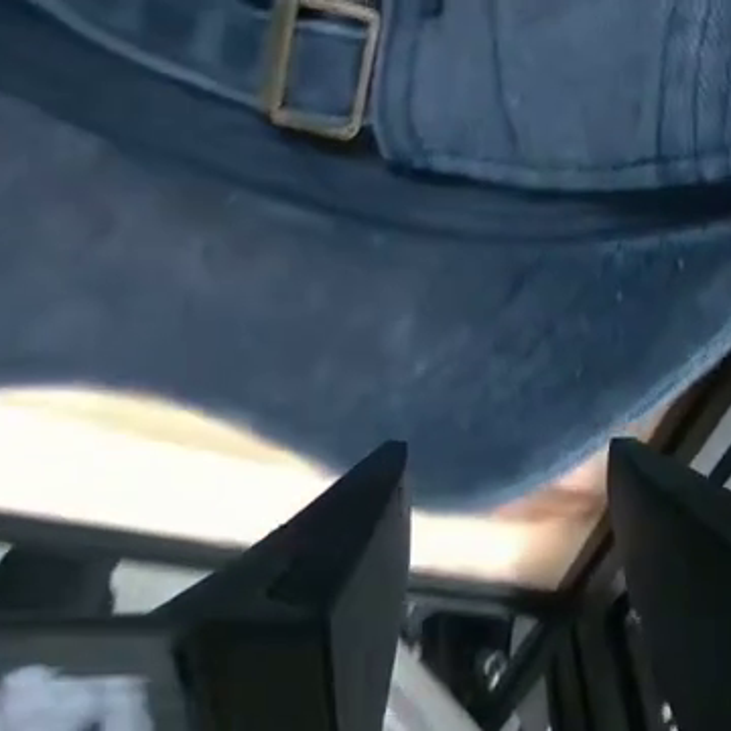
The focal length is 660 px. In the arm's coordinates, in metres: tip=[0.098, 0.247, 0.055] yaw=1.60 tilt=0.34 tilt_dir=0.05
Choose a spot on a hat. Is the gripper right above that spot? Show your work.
Hat: pixel (352, 303)
Going straight down, the gripper lands at: (511, 340)
Offset right in the image ≈ -0.033 m
Offset up in the image ≈ 0.003 m
Image right, in the arm's axes = (cos(yaw), sin(yaw)) = (cos(1.60), sin(1.60)) = (-0.029, 1.000)
Image up, in the arm's axes = (-sin(yaw), cos(yaw)) = (-1.000, -0.029)
Move = offset right × image right + offset up × image up = -0.033 × (-0.029, 1.000) + 0.003 × (-1.000, -0.029) = (-0.002, -0.033) m
New position = tip + move = (0.098, 0.247) + (-0.002, -0.033) = (0.096, 0.214) m
Length of the move = √((-0.002)² + (-0.033)²) = 0.033 m
Lined up (within 0.02 m)? 0.033 ≥ 0.02, so no
